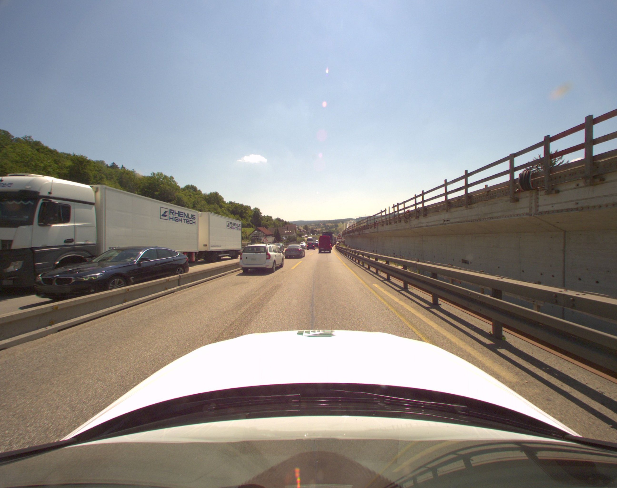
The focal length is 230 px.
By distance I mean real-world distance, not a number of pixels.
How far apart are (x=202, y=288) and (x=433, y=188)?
13144mm

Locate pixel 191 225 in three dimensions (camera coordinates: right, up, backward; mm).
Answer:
(-8382, 1164, -16011)

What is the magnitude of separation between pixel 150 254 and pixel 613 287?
15336mm

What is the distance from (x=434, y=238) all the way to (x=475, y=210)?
19.7 feet

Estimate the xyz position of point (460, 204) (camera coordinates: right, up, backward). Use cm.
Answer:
(727, 186, -1134)

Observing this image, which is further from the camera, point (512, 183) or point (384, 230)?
point (384, 230)

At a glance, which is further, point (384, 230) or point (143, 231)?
point (384, 230)

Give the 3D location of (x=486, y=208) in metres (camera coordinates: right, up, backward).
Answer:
(7.24, 1.39, -9.64)

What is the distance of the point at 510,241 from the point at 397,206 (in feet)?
33.7

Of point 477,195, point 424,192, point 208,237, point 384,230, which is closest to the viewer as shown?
point 477,195

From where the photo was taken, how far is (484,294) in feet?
11.4

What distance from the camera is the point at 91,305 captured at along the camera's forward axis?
4.81 m

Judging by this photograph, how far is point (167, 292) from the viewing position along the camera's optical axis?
7098mm

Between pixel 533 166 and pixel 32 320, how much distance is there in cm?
1275

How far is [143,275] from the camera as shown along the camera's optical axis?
7611mm

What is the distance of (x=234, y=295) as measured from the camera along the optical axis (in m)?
6.92

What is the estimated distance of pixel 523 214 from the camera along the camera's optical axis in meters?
7.93

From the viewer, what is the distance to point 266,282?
9.18 meters

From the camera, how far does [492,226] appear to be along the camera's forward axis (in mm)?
10032

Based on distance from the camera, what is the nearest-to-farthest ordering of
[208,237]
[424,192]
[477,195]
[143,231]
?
[477,195] → [143,231] → [424,192] → [208,237]

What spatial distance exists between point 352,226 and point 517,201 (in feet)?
131

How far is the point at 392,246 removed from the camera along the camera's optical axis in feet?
83.1

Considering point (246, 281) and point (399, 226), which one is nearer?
point (246, 281)
